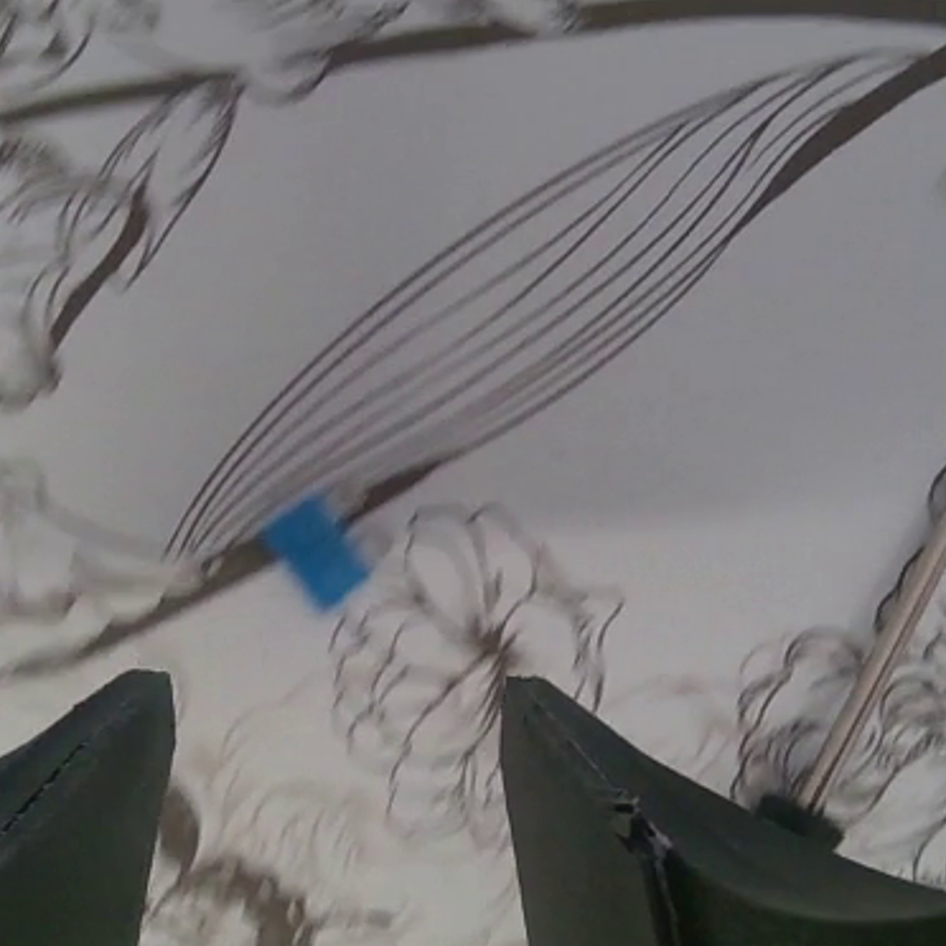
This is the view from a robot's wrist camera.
- How long does the small blue fuse at pixel x=306, y=535 measure from end to end? Answer in a sentence.
- The span of the small blue fuse at pixel x=306, y=535 along its longest direction is 19 mm.
- I'm about to grab the small blue fuse at pixel x=306, y=535. How wide is it? Answer in a sentence.
- The span of the small blue fuse at pixel x=306, y=535 from edge to edge is 12 mm.
- What's the distance from my viewpoint to the small blue fuse at pixel x=306, y=535? Answer in a sentence.
- The camera depth at the small blue fuse at pixel x=306, y=535 is 182 mm.
